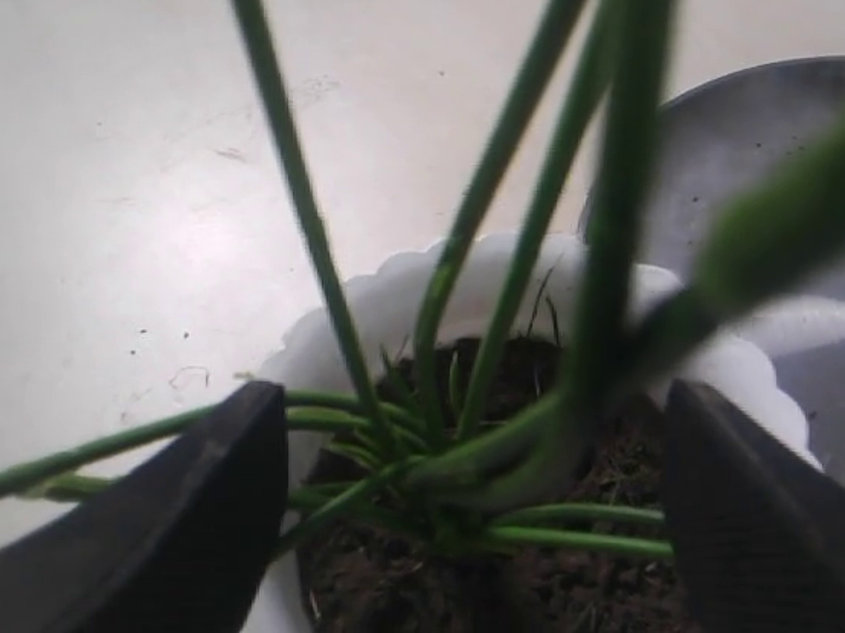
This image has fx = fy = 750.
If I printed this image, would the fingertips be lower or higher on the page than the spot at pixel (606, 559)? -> Higher
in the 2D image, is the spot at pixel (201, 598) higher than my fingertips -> No
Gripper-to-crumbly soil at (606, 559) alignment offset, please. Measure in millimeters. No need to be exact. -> Right: 29 mm, then down: 54 mm
